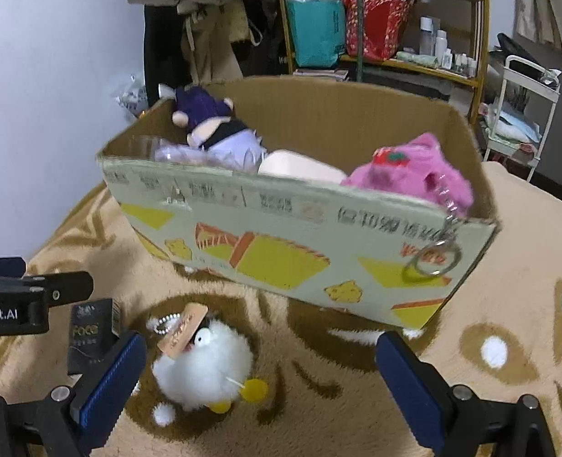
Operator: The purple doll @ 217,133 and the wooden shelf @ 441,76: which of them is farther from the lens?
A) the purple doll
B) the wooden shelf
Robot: B
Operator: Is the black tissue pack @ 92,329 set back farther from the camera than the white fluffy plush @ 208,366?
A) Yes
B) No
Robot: A
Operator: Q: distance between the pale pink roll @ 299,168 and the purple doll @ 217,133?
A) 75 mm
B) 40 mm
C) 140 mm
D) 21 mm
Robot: A
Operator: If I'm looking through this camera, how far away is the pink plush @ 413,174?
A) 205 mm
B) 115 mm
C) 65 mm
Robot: B
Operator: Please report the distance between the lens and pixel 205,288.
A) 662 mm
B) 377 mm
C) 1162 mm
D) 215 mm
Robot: D
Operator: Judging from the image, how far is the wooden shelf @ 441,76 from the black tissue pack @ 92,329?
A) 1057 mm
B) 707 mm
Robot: A
